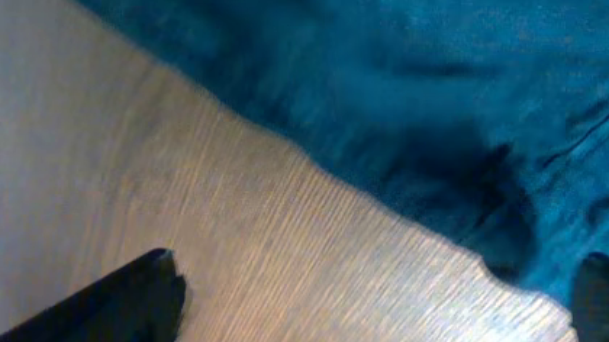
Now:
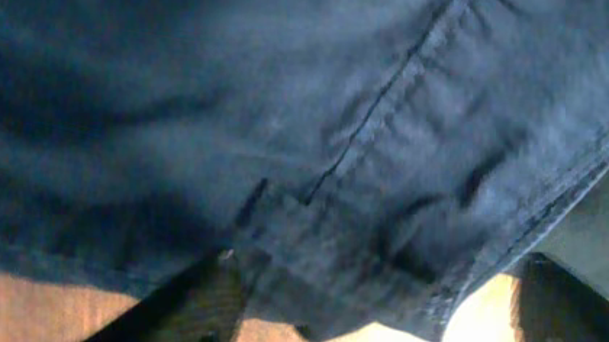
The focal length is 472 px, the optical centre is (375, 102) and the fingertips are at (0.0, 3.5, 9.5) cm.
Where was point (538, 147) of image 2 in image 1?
out of view
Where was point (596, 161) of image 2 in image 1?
out of view
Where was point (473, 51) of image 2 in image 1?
out of view
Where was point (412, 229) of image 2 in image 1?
out of view
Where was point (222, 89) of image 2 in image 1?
[496, 71]
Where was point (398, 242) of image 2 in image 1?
[604, 223]
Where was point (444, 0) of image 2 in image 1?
out of view
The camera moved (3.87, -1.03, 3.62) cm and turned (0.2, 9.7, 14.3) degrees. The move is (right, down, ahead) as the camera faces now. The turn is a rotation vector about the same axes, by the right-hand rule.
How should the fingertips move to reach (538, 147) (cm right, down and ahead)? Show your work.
Same point in image 1: out of view, so can't triangulate
Depth ~ 9.2 cm
Right of the camera = (x - centre x) * depth / focal length = (538 - 375) * 9.2 / 472 = 3.2 cm
Down from the camera = (y - centre y) * depth / focal length = (147 - 102) * 9.2 / 472 = 0.9 cm
From the fingertips = (right, down, depth) - fingertips = (3.2, 0.9, 9.2) - (0.0, 3.5, 9.5) = (3.2, -2.6, -0.3) cm
Between the fingers? no
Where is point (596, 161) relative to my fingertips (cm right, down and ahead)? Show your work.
Same point in image 1: out of view, so can't triangulate
Depth ~ 9.3 cm
Right of the camera = (x - centre x) * depth / focal length = (596 - 375) * 9.3 / 472 = 4.4 cm
Down from the camera = (y - centre y) * depth / focal length = (161 - 102) * 9.3 / 472 = 1.2 cm
From the fingertips = (right, down, depth) - fingertips = (4.4, 1.2, 9.3) - (0.0, 3.5, 9.5) = (4.4, -2.3, -0.2) cm
Between the fingers? no
